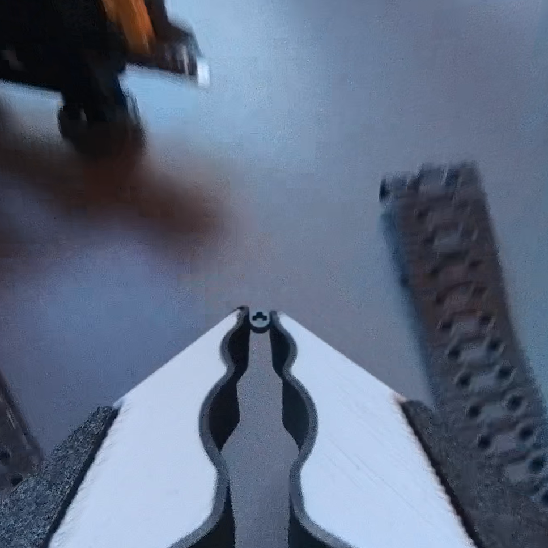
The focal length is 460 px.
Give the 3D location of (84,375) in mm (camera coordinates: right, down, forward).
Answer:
(-83, 46, 193)

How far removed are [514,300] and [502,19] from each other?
6.05 inches

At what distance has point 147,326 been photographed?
7.94 inches

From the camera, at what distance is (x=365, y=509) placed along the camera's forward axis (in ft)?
0.221

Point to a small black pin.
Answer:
(257, 322)

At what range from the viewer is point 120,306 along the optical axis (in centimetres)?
20.7

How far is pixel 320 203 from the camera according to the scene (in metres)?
0.225

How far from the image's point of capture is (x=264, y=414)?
182 mm

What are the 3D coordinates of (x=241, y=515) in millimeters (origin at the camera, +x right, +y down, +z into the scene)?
(-13, 96, 164)

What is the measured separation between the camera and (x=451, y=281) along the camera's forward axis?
0.191 metres

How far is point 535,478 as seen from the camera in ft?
0.522

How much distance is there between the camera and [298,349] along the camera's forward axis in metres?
0.114
